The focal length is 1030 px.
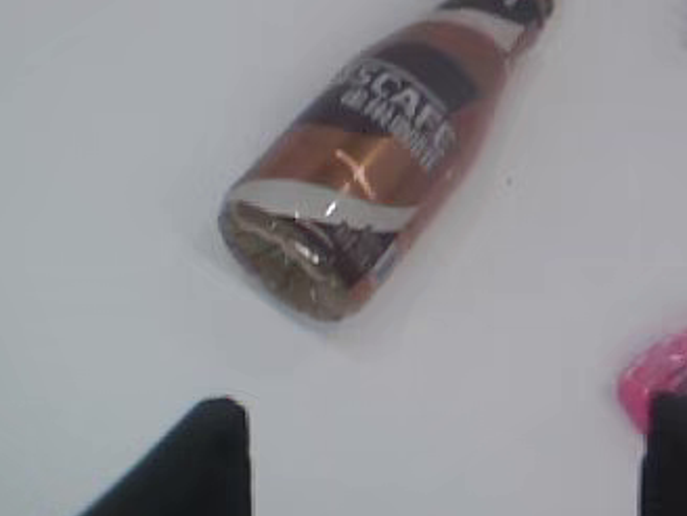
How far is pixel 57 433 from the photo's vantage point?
0.355 m

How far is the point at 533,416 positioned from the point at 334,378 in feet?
0.232

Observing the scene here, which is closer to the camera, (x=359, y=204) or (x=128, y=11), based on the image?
(x=359, y=204)

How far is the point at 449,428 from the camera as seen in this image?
1.175 feet

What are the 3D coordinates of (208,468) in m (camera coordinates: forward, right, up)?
(0.102, -0.013, -0.020)

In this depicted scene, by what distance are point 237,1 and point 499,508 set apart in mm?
214

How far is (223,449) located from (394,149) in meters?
0.226

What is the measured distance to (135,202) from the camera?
37.8 centimetres

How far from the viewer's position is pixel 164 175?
0.381 m

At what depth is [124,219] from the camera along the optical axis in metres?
0.376

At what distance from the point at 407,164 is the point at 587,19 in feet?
0.426

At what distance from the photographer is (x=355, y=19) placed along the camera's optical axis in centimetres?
40.2

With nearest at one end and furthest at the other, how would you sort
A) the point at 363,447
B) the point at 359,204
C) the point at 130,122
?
the point at 359,204 < the point at 363,447 < the point at 130,122

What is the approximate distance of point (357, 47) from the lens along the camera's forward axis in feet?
1.307

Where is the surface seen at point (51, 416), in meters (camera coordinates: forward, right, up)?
(0.356, -0.096, -0.052)

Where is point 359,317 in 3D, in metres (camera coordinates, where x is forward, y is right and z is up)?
(0.368, 0.006, -0.021)

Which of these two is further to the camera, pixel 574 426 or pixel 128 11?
pixel 128 11

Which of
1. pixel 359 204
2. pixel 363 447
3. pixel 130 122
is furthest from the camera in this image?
pixel 130 122

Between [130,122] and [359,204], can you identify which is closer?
[359,204]

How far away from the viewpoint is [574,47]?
401 millimetres

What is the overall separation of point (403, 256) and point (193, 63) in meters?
0.119

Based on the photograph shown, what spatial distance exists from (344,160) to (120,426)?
119mm

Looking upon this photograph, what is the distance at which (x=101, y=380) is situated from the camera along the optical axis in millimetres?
360
